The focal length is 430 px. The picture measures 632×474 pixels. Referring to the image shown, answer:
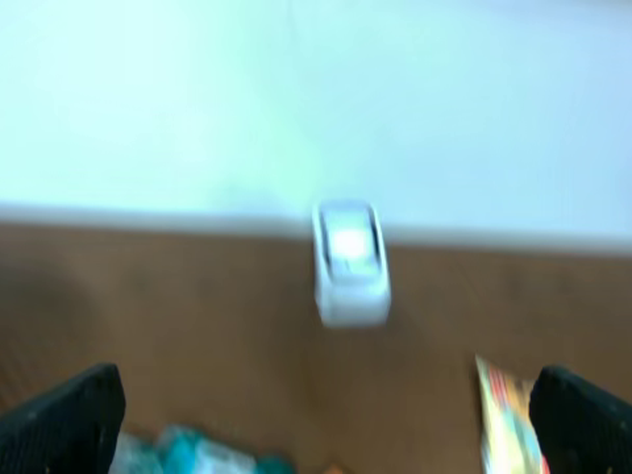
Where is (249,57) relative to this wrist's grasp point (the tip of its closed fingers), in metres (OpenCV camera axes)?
(-0.072, -0.228, 0.366)

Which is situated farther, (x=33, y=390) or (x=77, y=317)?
(x=77, y=317)

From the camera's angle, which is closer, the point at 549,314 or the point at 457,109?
the point at 457,109

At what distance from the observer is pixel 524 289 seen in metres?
0.629

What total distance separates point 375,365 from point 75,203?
1.560 feet

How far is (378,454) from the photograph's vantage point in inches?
17.98

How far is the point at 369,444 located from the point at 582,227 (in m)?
0.462

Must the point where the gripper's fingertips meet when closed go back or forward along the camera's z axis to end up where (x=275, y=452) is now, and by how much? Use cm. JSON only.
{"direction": "forward", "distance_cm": 35.5}

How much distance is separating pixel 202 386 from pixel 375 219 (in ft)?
1.000

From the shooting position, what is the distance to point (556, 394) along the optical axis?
0.084m

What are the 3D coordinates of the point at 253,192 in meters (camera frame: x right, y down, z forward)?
(-0.087, -0.061, 0.599)

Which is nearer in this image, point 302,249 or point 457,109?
point 457,109

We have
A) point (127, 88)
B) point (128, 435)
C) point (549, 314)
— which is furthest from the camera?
point (549, 314)

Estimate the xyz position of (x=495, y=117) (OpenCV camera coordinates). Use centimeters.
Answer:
(21.7, -14.4, 50.9)

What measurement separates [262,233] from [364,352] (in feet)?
0.781

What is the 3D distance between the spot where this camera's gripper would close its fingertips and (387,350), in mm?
468

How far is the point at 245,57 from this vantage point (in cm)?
46.2

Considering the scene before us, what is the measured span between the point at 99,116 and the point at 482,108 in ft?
1.498

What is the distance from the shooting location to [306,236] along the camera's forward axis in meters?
0.660

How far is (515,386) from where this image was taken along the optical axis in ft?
1.718

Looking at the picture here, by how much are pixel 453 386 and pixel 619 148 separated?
0.373 m

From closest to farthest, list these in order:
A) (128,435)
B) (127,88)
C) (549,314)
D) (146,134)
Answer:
(128,435), (127,88), (146,134), (549,314)

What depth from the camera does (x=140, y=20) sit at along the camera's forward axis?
1.429 ft

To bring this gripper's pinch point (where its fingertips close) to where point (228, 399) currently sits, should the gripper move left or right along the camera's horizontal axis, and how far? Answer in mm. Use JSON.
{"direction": "left", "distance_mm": 100}

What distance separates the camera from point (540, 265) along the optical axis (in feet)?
2.176

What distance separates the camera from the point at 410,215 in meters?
0.629

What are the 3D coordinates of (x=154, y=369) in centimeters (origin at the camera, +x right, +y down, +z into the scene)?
(-18.8, 15.4, 50.0)
